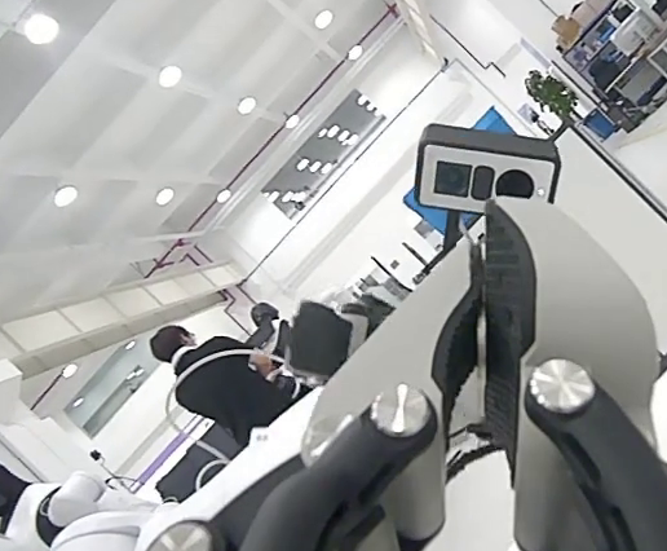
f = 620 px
Point x=345, y=166 and point x=13, y=26: which of them is farther from the lens?
=> Point x=345, y=166.
Say the depth of point x=82, y=127. Write numbers in words.
=> Five hundred twenty centimetres.
What's the distance from my viewpoint to point x=157, y=274? Write numbers in words.
=> Seven hundred twenty centimetres.
How far from the camera would you say point x=93, y=214 is? Write numbers in words.
=> Six hundred twelve centimetres.
From this vantage point, how far off is point x=32, y=263? Write numbers in words.
=> Five hundred ninety-three centimetres.
I'd like the distance from the camera to point x=287, y=285. Write numbers in words.
=> Six hundred sixty-one centimetres.
